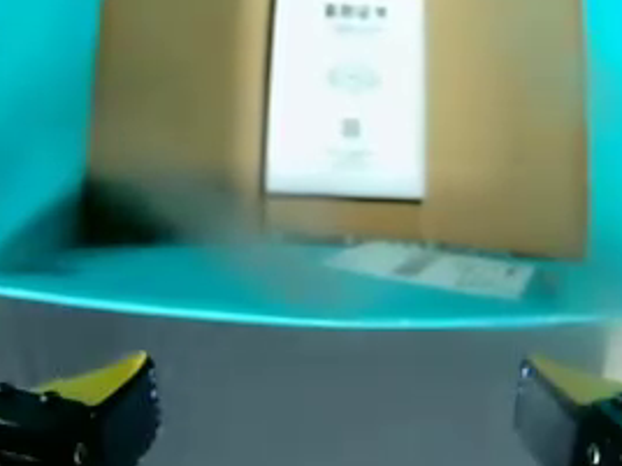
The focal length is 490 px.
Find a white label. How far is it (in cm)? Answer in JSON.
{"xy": [346, 89], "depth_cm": 34.7}
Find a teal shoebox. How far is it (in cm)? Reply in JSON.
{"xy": [342, 279], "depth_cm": 24.8}
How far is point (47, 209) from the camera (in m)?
0.284
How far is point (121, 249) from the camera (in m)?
0.319
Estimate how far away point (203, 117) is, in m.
0.346
